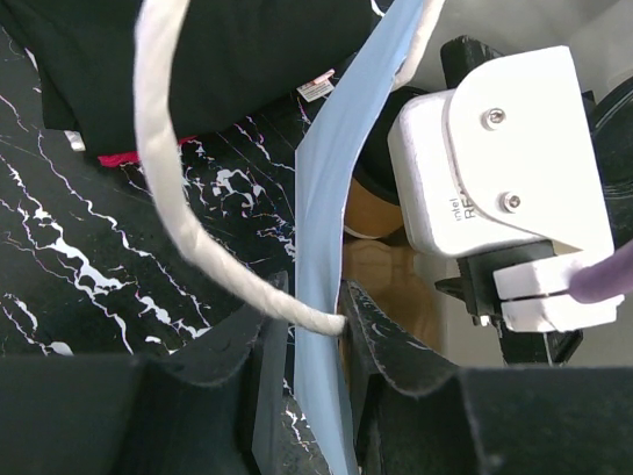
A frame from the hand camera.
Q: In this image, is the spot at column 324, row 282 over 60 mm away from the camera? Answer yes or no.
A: Yes
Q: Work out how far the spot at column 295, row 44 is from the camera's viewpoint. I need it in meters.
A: I'd estimate 0.356 m.
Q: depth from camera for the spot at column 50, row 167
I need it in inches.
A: About 14.3 in.
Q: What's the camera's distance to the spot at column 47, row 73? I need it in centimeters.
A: Roughly 31.7 cm from the viewpoint.
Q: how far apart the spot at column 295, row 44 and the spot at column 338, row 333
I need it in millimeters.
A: It's about 296 mm.
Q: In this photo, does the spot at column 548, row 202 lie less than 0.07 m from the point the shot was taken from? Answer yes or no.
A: No
